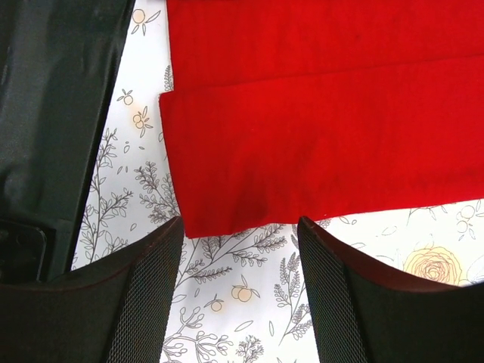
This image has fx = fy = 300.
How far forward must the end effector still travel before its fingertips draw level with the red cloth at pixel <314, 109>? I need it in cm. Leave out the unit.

7.4

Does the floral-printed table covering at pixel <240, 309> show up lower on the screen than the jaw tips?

Yep

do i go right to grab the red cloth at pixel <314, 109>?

Yep

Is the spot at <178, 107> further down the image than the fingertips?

Nope

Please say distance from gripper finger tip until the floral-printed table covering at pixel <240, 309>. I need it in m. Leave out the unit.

0.080

